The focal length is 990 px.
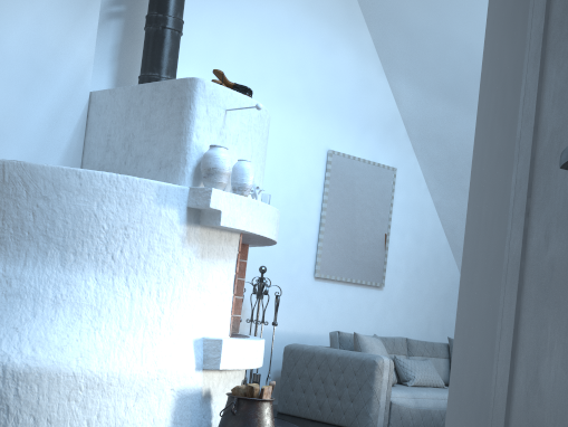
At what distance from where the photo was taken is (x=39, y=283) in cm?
581

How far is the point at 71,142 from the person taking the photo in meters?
7.14

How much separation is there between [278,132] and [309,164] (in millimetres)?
479

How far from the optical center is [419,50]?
368 inches

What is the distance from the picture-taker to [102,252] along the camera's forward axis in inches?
236

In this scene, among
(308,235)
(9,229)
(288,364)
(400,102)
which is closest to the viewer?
(9,229)

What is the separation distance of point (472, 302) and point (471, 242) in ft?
0.66

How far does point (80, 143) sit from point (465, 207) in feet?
14.5

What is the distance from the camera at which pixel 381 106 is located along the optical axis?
975cm

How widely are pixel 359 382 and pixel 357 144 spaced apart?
2610mm

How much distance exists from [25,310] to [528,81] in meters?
4.22

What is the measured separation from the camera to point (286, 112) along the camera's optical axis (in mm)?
8861

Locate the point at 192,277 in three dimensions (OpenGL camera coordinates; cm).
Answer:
(-59, -41, -635)

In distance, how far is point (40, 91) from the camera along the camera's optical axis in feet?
22.9

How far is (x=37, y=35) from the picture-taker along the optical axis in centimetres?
695

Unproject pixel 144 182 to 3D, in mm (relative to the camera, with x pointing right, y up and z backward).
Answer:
(-863, 188, -6132)

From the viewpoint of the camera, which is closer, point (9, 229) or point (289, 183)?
point (9, 229)

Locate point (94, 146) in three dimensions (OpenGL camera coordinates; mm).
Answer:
(-1359, 473, -7114)

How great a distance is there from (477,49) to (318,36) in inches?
56.3

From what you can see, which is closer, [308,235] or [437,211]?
[308,235]

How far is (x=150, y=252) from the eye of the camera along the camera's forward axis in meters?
6.14

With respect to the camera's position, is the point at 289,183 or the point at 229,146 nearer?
the point at 229,146

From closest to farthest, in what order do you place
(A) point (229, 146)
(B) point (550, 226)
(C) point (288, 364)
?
(B) point (550, 226) < (A) point (229, 146) < (C) point (288, 364)
